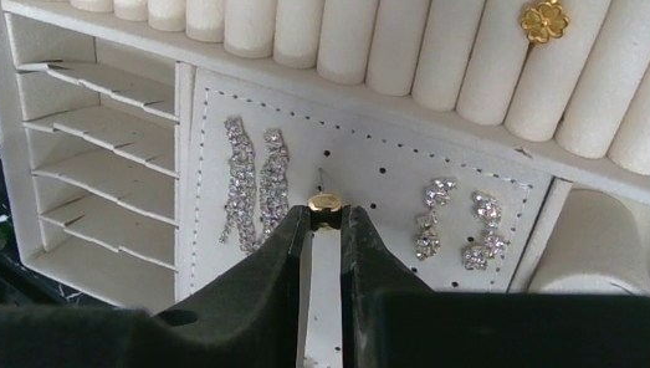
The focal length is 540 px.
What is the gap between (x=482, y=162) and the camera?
0.136 meters

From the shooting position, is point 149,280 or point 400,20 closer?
point 400,20

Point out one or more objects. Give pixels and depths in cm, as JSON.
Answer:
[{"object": "gold stud", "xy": [325, 204], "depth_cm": 14.5}]

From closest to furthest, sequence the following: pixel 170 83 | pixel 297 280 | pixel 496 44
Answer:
pixel 297 280 → pixel 496 44 → pixel 170 83

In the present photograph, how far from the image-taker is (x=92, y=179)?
19.4 centimetres

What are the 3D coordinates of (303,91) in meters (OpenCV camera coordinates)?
(-0.005, -0.025, 0.142)

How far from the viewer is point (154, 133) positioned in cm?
18.7

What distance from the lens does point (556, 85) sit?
0.413ft

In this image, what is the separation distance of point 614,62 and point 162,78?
0.134 m

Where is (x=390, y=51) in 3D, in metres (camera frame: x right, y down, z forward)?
(0.017, -0.034, 0.137)

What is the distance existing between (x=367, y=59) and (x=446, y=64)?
0.070 ft

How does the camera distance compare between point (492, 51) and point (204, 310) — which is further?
point (492, 51)

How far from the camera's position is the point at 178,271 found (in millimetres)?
193

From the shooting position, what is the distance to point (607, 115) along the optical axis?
4.92 inches

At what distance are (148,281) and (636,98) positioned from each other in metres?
0.174

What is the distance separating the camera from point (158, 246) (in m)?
0.200

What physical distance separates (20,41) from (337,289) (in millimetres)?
126

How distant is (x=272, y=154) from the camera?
0.515 feet
